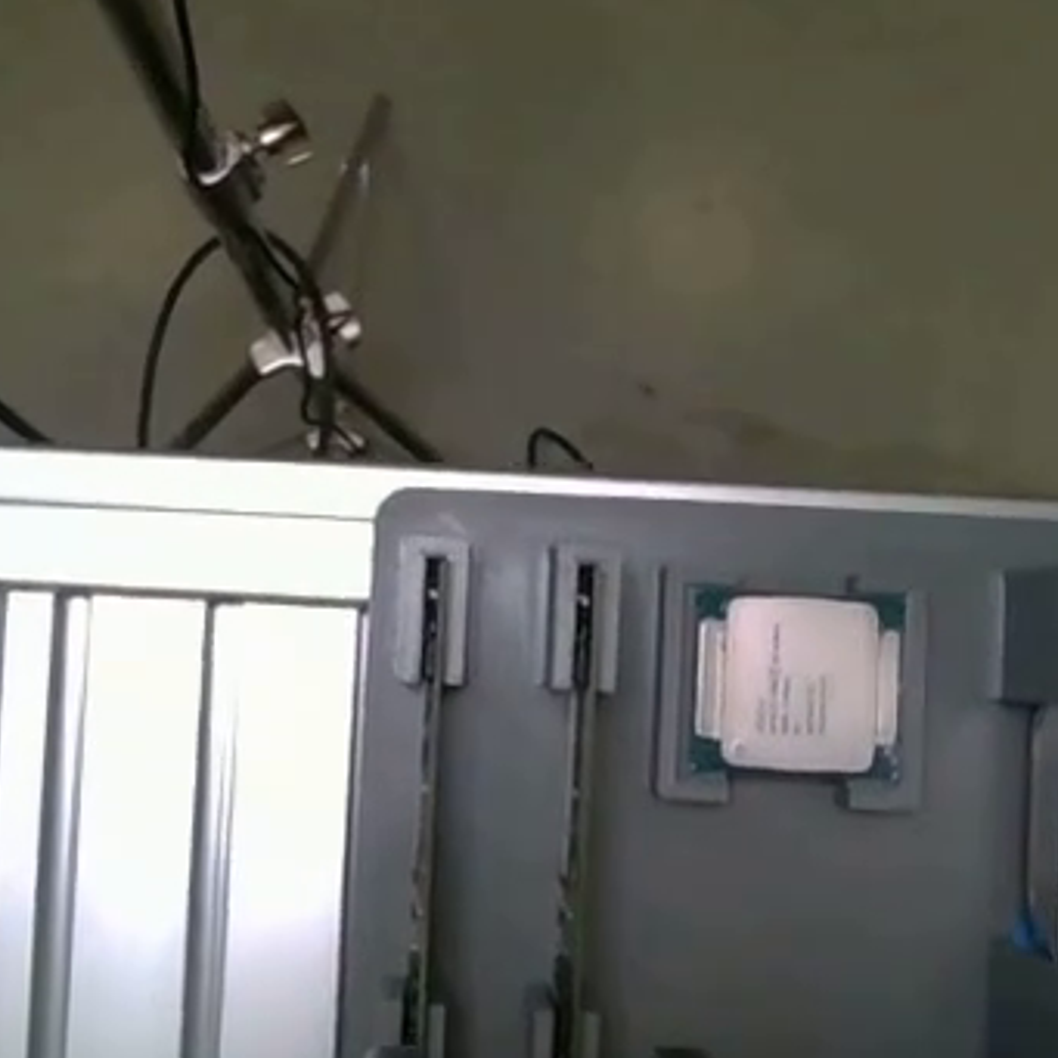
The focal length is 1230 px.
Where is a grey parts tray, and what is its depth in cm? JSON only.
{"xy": [792, 929], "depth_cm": 30.5}
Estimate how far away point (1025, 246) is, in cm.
119.5
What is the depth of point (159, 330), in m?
1.164
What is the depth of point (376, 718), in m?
0.308
